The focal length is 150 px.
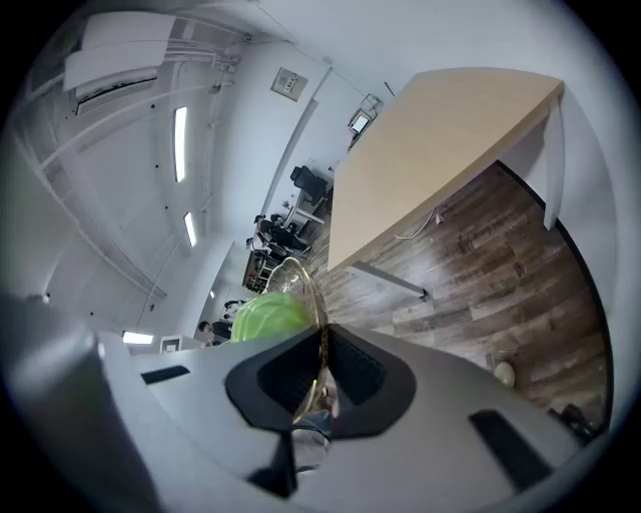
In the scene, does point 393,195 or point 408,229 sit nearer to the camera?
point 393,195

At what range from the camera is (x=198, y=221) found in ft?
12.982

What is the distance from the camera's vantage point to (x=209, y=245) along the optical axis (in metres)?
4.735

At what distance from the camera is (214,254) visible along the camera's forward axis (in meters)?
4.749

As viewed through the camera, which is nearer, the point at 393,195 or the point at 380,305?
the point at 393,195

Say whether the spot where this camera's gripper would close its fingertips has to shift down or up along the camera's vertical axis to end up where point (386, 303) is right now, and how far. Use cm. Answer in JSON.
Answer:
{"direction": "down", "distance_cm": 36.6}

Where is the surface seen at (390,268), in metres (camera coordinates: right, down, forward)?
(0.605, 0.128, 1.302)

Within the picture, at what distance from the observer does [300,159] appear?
308.6cm

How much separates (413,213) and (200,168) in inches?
172.83

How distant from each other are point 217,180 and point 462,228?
4980mm

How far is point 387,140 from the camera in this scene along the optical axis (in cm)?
61.1

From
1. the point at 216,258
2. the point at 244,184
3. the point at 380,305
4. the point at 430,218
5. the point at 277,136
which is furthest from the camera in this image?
the point at 216,258

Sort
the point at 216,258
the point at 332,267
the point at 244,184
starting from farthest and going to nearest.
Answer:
the point at 216,258 > the point at 244,184 > the point at 332,267

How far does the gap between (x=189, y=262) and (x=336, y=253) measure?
583.8 centimetres

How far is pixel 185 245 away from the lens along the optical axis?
3.920 metres

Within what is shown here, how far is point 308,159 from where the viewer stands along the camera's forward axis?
3.081 m

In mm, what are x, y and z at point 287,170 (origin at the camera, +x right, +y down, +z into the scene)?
(-850, -1996, 3304)

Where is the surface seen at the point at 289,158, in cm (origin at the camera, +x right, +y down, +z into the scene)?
(-76.0, -216.3, 305.7)

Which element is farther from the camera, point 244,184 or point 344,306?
point 244,184

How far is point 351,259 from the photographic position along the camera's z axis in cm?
57.2

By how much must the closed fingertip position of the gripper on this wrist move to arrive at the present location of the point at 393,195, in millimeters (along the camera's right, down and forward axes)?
(236, -244, 347)

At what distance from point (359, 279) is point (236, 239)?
5.469 meters

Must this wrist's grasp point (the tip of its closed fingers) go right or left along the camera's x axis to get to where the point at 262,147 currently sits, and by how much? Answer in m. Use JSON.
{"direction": "left", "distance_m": 1.321}

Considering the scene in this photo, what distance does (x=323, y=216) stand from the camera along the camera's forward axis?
11.907 feet

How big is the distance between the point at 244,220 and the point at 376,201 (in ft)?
16.504

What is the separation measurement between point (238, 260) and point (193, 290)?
207.9 centimetres

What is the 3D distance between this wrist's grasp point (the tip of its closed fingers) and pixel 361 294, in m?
1.523
